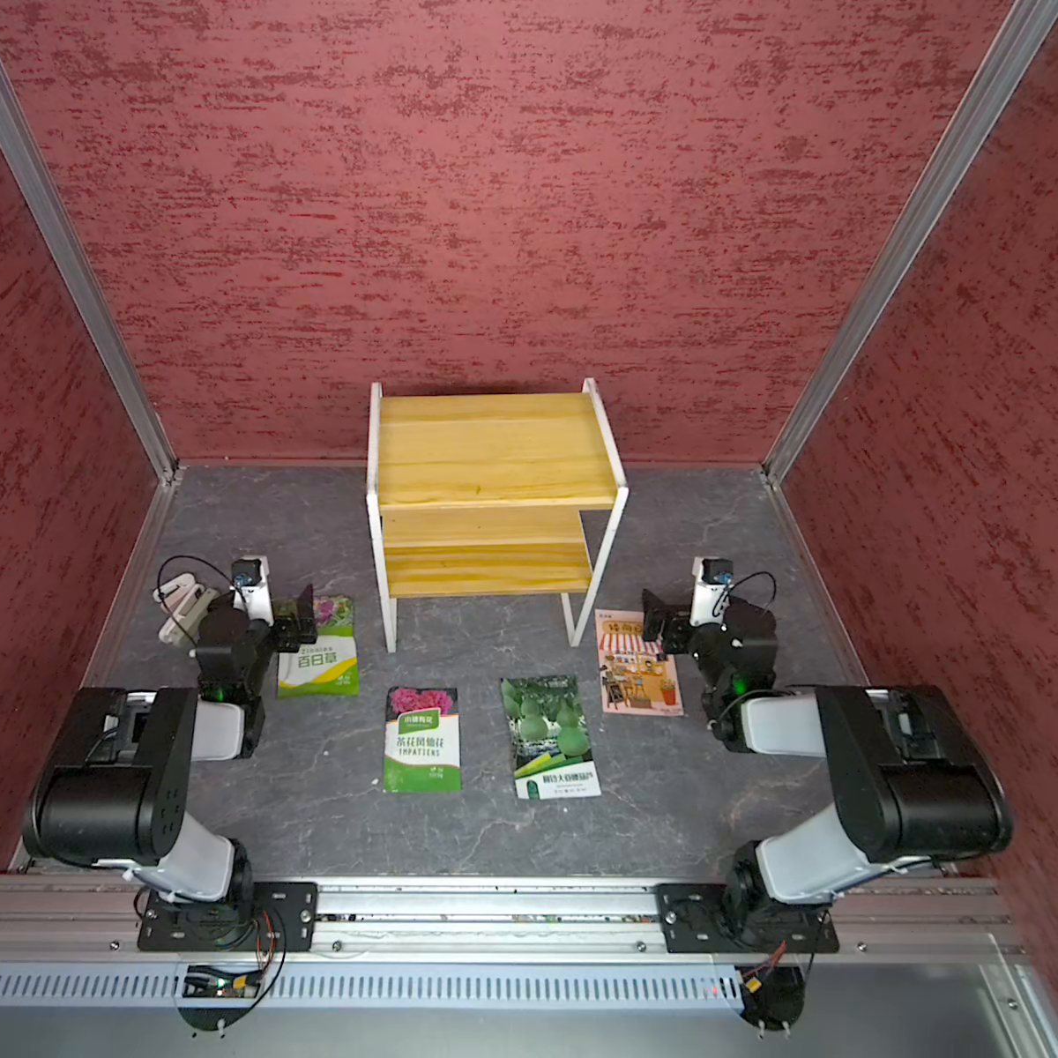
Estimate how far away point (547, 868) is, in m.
0.794
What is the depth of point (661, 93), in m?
0.779
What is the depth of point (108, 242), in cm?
92.9
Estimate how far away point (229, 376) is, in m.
1.120
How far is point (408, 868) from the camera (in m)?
0.789
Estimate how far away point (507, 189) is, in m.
0.863
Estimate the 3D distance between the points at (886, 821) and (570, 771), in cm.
45.4
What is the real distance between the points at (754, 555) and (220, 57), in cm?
107.6
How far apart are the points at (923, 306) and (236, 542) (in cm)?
111.7
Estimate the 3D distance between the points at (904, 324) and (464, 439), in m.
0.696
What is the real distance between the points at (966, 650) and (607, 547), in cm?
48.9
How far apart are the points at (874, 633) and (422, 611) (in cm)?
70.6
